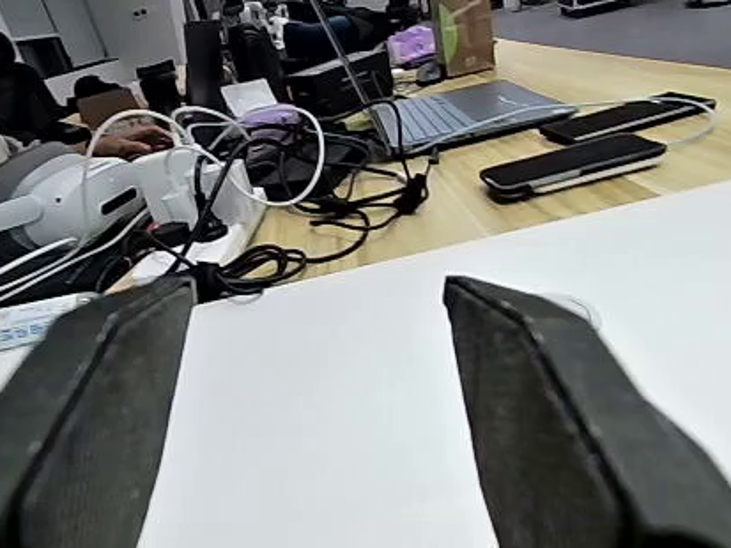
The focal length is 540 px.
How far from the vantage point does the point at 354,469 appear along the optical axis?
262 mm

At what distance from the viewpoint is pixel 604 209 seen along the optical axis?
0.45 m

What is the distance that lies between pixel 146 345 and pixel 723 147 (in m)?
0.60

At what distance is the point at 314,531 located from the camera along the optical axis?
0.771 ft

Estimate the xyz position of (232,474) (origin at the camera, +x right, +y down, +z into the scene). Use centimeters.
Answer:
(-6.8, 10.2, 27.1)

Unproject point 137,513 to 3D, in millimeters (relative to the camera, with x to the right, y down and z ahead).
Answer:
(-33, 34, 75)

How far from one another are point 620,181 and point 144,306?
0.52 meters

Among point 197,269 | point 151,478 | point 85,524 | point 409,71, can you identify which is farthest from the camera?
point 409,71

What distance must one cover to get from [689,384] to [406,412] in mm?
134

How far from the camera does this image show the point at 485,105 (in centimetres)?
85.8

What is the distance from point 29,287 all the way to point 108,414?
0.53 metres

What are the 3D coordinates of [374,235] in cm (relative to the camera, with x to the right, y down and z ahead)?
(0.8, -3.8, 52.9)

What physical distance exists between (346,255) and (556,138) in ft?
1.07

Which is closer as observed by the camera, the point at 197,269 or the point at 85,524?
the point at 85,524

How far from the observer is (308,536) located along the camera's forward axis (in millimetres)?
233

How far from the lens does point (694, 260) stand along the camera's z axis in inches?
14.34

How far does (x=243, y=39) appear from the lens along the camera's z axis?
1.06 metres

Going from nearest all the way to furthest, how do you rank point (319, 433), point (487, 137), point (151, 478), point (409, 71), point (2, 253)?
point (151, 478)
point (319, 433)
point (2, 253)
point (487, 137)
point (409, 71)

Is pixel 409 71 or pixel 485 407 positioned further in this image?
pixel 409 71

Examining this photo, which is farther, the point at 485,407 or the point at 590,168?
the point at 590,168

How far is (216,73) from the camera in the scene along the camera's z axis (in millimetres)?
948

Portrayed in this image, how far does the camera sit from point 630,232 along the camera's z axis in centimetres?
41.2

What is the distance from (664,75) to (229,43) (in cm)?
77.2
